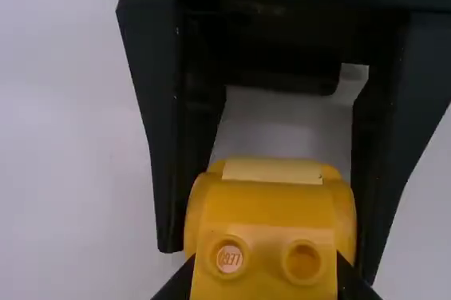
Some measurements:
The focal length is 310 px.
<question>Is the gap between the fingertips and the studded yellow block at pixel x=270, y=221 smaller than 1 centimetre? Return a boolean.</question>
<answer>False</answer>
